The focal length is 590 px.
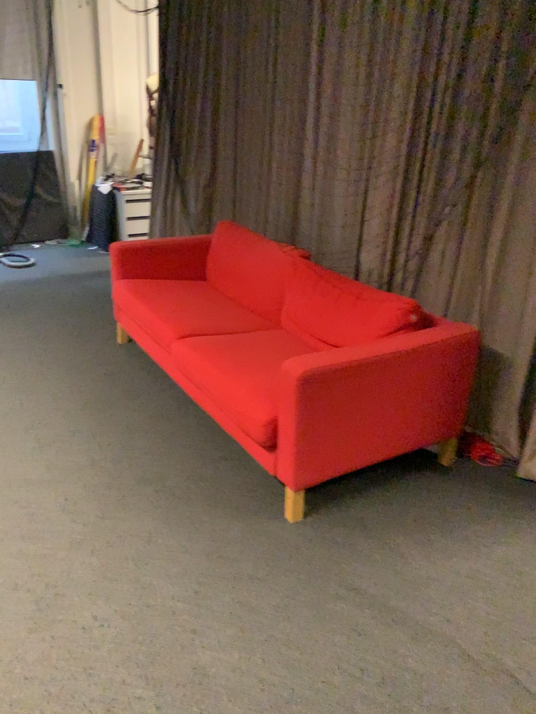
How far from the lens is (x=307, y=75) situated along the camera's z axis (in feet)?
11.3

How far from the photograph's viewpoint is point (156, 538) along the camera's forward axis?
83.6 inches

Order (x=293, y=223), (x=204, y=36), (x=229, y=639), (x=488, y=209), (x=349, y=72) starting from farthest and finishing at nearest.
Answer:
(x=204, y=36), (x=293, y=223), (x=349, y=72), (x=488, y=209), (x=229, y=639)

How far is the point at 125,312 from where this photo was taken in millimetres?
3520

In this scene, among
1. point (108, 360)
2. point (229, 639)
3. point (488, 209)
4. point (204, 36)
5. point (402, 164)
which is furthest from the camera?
point (204, 36)

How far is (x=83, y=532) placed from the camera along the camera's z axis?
213 cm

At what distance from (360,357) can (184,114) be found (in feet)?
10.6

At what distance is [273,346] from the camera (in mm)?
2758

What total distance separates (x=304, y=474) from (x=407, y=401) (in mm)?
497

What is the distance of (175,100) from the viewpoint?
15.1ft

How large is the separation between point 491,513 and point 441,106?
172 cm

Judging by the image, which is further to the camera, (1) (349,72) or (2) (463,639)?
(1) (349,72)

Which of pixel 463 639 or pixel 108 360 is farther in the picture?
pixel 108 360

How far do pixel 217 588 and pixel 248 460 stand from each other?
77 cm

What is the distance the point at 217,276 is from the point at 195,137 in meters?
1.48

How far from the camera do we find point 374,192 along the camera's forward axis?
2998mm

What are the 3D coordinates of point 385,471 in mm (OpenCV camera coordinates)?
(510, 527, 2561)

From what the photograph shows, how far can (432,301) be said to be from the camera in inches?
110

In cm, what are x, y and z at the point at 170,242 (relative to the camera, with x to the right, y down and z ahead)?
(-60, -67, 371)

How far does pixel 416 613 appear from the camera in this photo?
1844 millimetres

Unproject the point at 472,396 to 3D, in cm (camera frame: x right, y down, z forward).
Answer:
(91, 21, 264)

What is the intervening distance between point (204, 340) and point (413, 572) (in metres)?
1.35

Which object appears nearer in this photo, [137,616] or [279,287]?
[137,616]
